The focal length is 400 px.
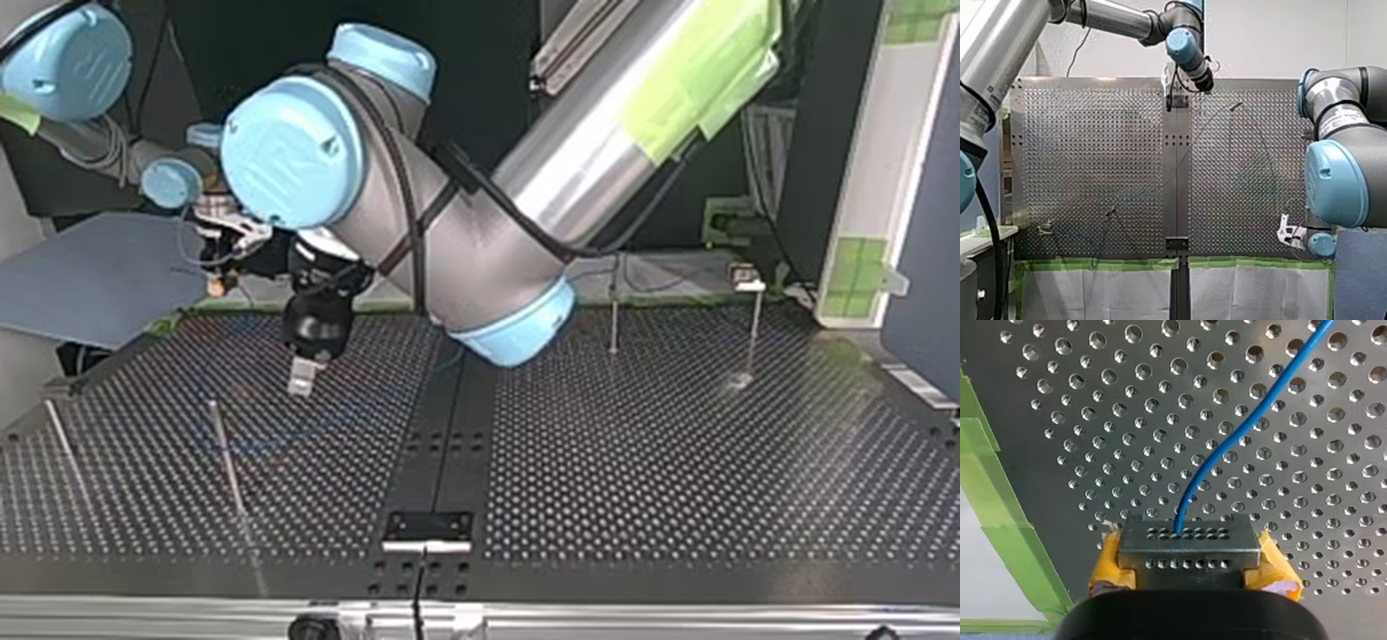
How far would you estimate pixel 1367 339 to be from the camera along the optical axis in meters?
0.198

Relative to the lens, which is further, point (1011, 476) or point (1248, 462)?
point (1011, 476)

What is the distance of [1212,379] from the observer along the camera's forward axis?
0.222m

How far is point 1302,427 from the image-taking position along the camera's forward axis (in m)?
0.230

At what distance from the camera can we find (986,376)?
9.52 inches

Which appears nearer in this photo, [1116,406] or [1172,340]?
[1172,340]

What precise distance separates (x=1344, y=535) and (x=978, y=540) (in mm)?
285

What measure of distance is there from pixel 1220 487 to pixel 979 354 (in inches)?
6.45

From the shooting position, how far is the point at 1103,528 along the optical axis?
11.96 inches

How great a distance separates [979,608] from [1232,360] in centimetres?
34.8

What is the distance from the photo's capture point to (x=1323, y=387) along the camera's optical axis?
0.215m

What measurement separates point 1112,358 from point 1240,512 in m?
0.130

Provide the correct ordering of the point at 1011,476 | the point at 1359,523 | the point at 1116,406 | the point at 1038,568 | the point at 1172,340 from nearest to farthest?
1. the point at 1172,340
2. the point at 1116,406
3. the point at 1359,523
4. the point at 1011,476
5. the point at 1038,568

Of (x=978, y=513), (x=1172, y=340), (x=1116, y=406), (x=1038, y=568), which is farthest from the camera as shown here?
(x=1038, y=568)

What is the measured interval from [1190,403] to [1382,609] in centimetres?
22.8

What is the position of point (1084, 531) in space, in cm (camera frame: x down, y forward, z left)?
(4.0, 30.9, 6.8)

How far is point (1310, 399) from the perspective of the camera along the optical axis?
0.722ft

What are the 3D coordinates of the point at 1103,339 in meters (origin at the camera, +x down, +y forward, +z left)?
(-0.075, 0.218, 0.037)

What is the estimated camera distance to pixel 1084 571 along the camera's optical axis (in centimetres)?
33.9

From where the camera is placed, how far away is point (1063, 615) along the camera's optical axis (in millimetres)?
386

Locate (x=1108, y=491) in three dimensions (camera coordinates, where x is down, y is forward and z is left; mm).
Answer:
(8, 281, 45)

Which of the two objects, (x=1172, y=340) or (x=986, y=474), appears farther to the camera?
(x=986, y=474)

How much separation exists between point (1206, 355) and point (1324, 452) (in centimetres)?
9.1
